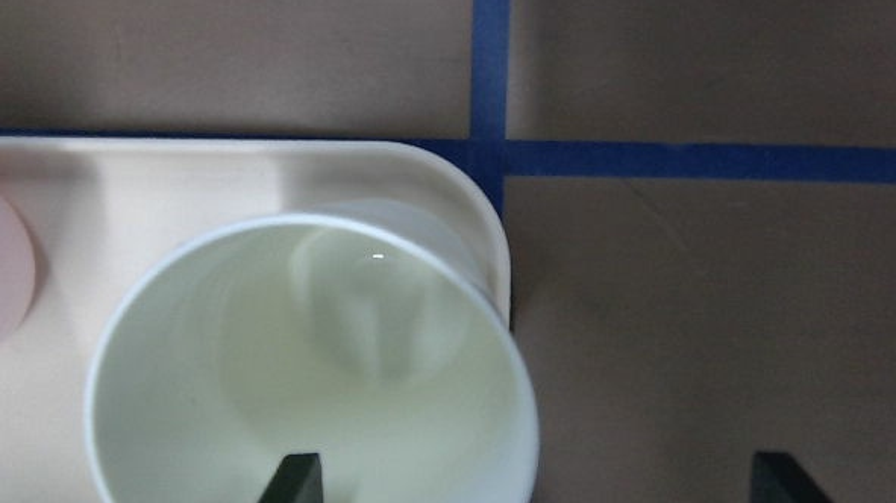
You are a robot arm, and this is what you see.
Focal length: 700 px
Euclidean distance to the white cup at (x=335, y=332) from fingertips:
8cm.
